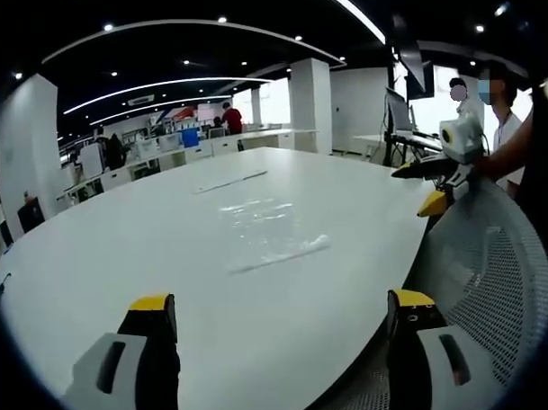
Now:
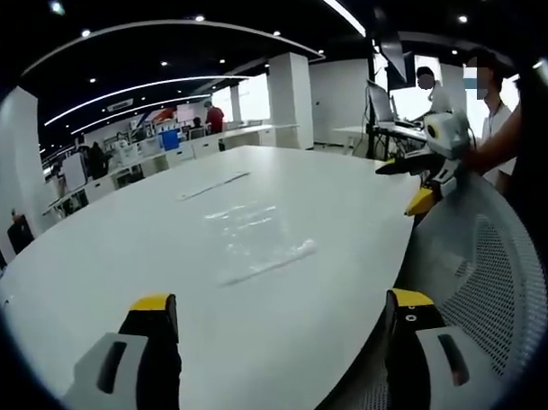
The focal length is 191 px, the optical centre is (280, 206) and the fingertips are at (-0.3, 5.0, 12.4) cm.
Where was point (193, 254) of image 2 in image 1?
[205, 243]
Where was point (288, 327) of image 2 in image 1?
[295, 318]
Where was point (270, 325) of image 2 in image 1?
[277, 315]
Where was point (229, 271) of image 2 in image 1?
[240, 260]
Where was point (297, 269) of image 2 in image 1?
[310, 262]
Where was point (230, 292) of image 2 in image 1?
[240, 282]
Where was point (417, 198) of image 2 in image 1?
[430, 199]
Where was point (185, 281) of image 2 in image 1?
[194, 272]
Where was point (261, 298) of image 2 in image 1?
[270, 287]
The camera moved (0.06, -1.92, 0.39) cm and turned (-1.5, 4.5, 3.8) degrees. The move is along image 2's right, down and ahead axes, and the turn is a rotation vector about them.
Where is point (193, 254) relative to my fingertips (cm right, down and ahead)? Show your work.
In image 1: (205, 243)
Lens distortion: too large to triangulate
Depth ≈ 31.7 cm
Right of the camera ≈ -16.0 cm
Down from the camera ≈ 8.8 cm
From the fingertips = (right, down, depth) − fingertips = (-16.0, 8.8, 31.7) − (-0.3, 5.0, 12.4) = (-15.7, 3.8, 19.3) cm
Between the fingers? no
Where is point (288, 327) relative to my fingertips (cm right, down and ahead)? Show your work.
In image 1: (295, 318)
Lens distortion: too large to triangulate
Depth ≈ 18.8 cm
Right of the camera ≈ 0.9 cm
Down from the camera ≈ 14.0 cm
From the fingertips = (right, down, depth) − fingertips = (0.9, 14.0, 18.8) − (-0.3, 5.0, 12.4) = (1.2, 9.0, 6.4) cm
Between the fingers? no
